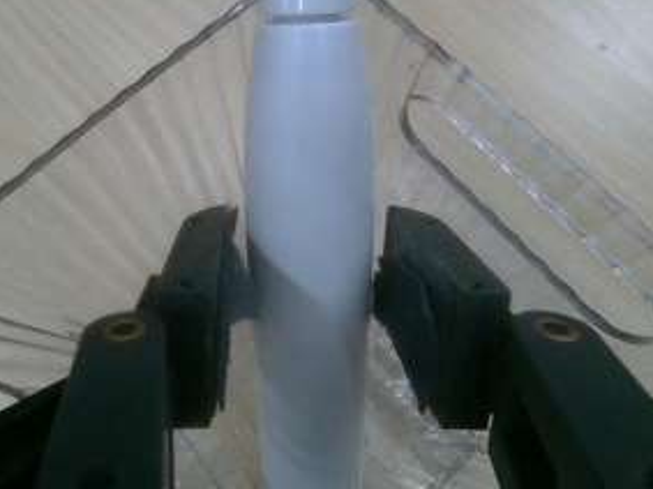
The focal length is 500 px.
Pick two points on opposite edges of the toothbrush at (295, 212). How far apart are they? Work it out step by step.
Actual size ≈ 2.1 cm
Opposite edges: (248, 212), (372, 212)
Apparent size = 372 - 248 = 124 px
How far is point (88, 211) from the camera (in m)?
0.194
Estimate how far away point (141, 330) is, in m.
0.066
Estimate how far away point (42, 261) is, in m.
0.187
